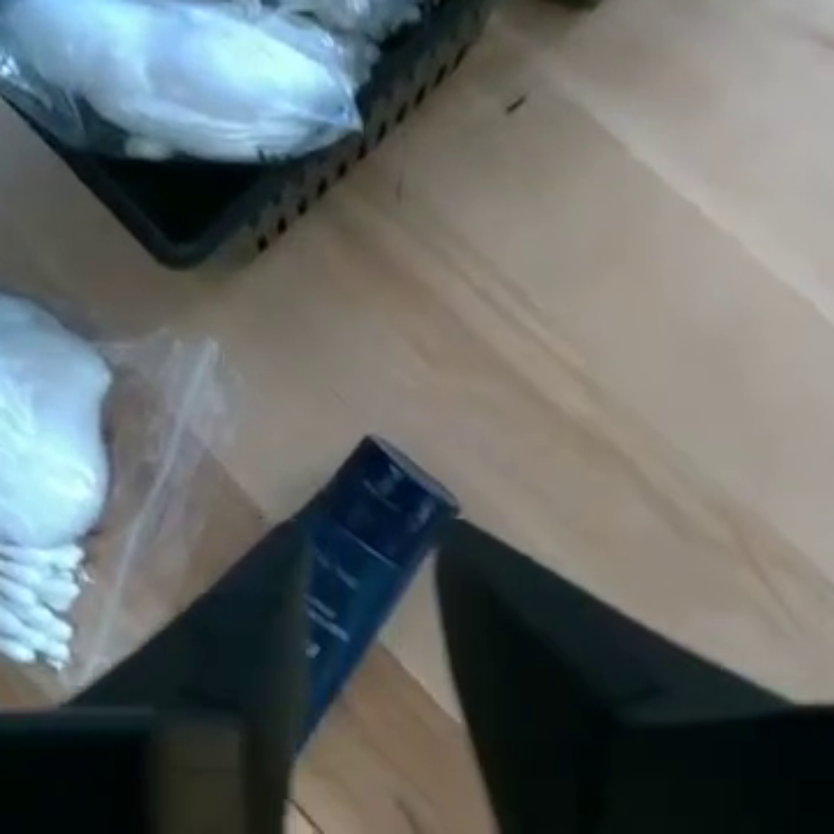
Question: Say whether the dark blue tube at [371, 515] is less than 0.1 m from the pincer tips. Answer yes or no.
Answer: yes

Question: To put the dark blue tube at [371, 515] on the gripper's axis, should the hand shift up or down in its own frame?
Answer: down

